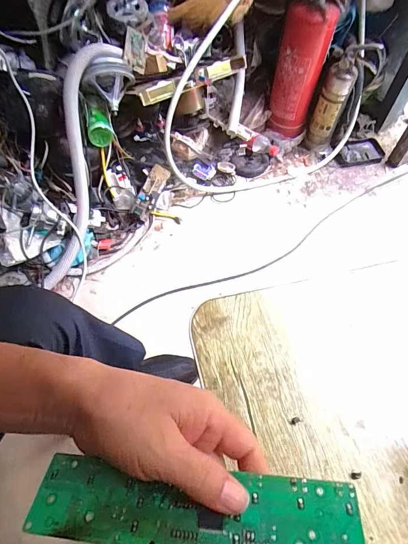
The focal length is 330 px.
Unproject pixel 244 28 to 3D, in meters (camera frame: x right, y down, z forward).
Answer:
(0.127, -0.757, 1.003)

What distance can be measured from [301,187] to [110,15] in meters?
0.76

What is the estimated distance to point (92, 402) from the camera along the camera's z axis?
0.22 meters

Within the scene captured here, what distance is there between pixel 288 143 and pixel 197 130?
34.1cm

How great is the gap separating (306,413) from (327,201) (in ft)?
3.06

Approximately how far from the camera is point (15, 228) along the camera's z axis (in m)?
0.93

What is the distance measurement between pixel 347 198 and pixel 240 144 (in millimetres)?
417

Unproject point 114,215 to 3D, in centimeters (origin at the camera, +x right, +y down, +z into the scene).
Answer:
(-28.0, -17.6, 103.1)

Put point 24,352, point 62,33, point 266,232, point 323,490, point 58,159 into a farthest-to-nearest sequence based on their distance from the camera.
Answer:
1. point 266,232
2. point 58,159
3. point 62,33
4. point 24,352
5. point 323,490

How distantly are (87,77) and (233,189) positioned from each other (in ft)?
1.79

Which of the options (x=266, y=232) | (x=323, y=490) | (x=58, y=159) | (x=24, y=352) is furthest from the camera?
(x=266, y=232)

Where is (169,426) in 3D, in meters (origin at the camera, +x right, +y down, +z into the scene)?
(-0.022, 0.097, 0.212)

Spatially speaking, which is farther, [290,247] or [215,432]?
[290,247]

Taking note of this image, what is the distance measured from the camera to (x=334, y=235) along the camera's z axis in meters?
1.05

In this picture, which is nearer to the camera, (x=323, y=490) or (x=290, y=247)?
(x=323, y=490)

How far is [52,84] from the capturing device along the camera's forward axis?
0.86m

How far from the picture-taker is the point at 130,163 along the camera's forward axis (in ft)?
3.46

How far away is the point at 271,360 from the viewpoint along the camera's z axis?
0.38 meters

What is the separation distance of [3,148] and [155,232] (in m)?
0.49

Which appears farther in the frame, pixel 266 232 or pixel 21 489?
pixel 266 232

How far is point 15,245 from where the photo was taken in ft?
2.99

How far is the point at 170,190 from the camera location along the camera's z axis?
1.09 meters

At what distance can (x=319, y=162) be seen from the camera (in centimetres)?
119.7
